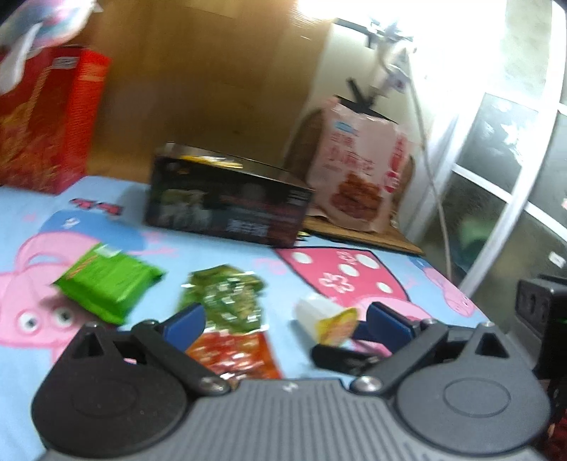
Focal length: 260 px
Q: Checking: how far is the orange snack packet seen at 232,356 from my camera right now?
A: 164 millimeters.
Q: For the log: distance between the orange snack packet seen at 232,356 and the bright green packet seen at 106,283?
A: 102 millimeters.
Q: What is the depth value of the bright green packet seen at 106,283?
A: 152 millimeters.
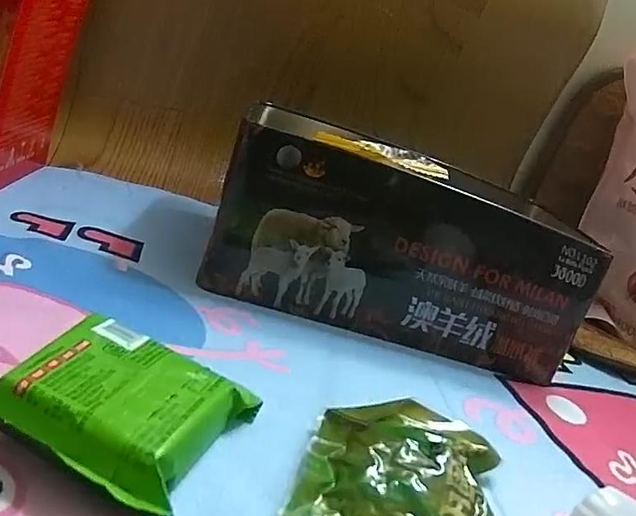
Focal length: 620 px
Q: Checking: how far is the crinkled green pouch seen at 394,483 from my camera right now?
A: 186 millimeters.
Q: For the log: distance between the crinkled green pouch seen at 394,483 and the green packet seen at 112,400?
A: 91 millimeters.
Q: What is the depth value of the green packet seen at 112,400?
A: 165 millimeters.
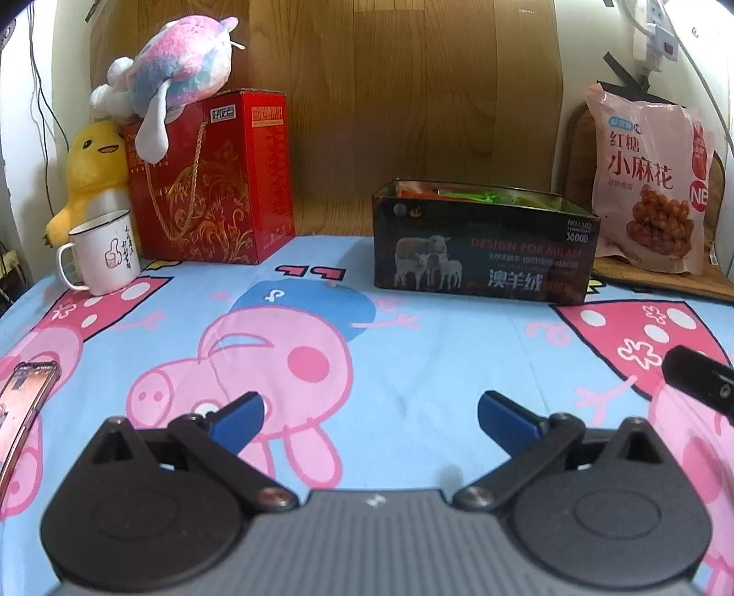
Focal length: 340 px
Q: Checking: how far is the big pink snack bag seen at 652,184 from my camera right now?
A: 298 millimeters.
Q: For the log: distance between the pink plush toy seen at 179,78 and the big pink snack bag seen at 652,184?
A: 562 millimeters.
Q: What is the depth value of the pink plush toy seen at 179,78?
A: 254 millimeters.
